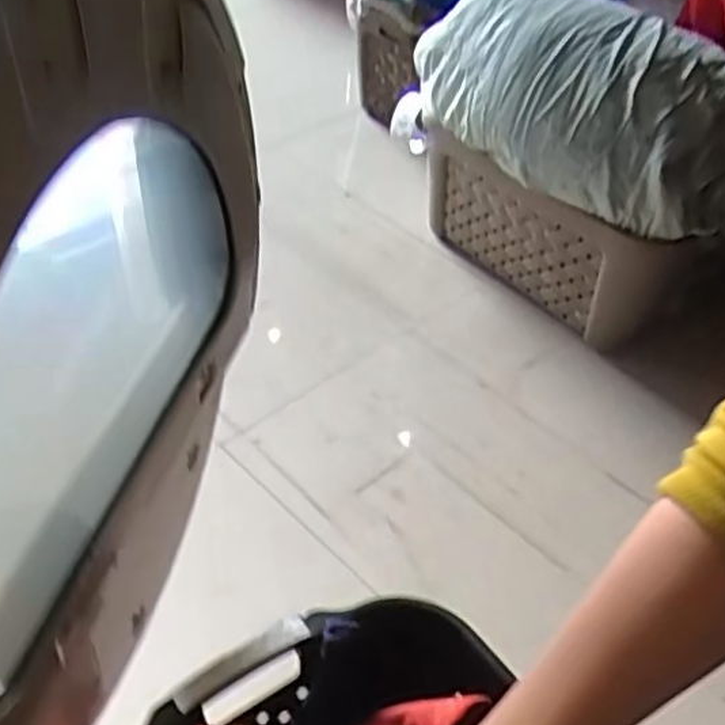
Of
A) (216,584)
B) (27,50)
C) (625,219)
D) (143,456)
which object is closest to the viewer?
(27,50)

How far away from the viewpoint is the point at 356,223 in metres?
1.604

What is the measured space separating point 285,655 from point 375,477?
0.502 m

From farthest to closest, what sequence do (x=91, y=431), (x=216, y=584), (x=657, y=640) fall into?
1. (x=216, y=584)
2. (x=91, y=431)
3. (x=657, y=640)

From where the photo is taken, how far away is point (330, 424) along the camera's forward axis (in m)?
1.238

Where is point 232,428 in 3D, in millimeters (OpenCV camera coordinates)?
(-193, 99, 1202)

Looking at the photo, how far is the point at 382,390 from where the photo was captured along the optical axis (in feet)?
4.290

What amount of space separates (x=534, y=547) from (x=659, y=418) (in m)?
0.347

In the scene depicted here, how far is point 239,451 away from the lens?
3.908 ft

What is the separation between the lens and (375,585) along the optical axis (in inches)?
41.82

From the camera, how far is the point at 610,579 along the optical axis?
39.4cm

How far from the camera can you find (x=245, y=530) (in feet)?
3.584

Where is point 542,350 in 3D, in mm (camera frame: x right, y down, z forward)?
(310, -18, 1423)

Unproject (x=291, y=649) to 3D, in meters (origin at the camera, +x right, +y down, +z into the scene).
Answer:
(-0.062, 0.250, 0.692)

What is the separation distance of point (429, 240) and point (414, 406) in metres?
0.441

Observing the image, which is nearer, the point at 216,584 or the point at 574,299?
the point at 216,584

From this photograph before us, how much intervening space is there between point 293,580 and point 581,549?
1.399ft

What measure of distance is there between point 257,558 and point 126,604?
16.95 inches

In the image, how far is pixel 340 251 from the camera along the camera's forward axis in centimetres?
156.3

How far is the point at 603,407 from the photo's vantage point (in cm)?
135.8

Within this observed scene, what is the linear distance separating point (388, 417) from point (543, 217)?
0.401 metres

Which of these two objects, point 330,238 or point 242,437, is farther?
point 330,238

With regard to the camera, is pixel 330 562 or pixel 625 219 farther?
pixel 625 219
